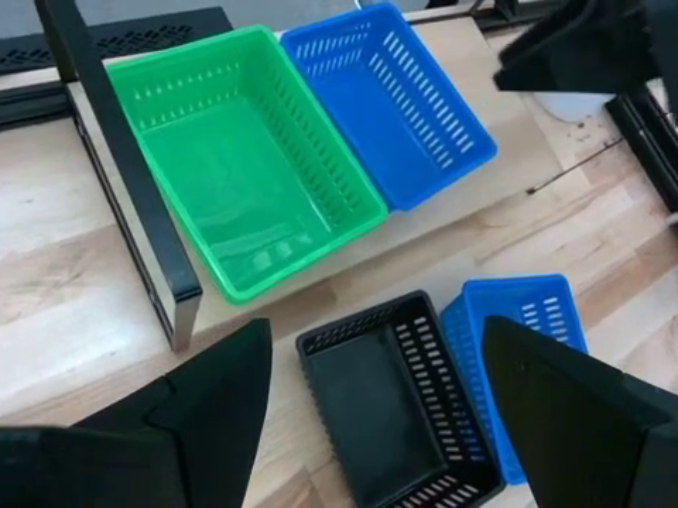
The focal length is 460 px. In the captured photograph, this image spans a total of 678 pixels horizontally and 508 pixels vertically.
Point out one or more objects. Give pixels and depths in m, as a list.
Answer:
- green basket [239,147]: 0.331 m

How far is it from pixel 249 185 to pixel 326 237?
6.6cm

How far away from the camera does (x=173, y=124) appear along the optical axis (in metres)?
0.318

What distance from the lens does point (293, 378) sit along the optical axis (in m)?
0.356

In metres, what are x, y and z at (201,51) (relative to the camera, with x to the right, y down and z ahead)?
(-0.087, -0.128, 0.289)

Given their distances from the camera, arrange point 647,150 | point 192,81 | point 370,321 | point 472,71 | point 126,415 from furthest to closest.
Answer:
point 647,150 > point 472,71 > point 370,321 > point 192,81 > point 126,415

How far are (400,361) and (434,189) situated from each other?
15.5 cm

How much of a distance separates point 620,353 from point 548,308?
138 mm

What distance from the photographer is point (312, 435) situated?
34.7cm

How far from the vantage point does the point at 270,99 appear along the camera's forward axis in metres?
0.327

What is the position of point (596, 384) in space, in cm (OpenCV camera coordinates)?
(4.0, 2.0, 7.0)

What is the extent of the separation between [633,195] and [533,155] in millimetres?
212

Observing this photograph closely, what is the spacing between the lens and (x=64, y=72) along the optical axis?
1.021ft

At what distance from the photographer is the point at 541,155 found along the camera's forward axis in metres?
0.474

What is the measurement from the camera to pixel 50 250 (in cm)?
32.1

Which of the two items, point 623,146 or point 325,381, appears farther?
point 623,146

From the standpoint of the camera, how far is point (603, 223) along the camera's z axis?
54.4 cm

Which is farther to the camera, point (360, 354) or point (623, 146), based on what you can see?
point (623, 146)
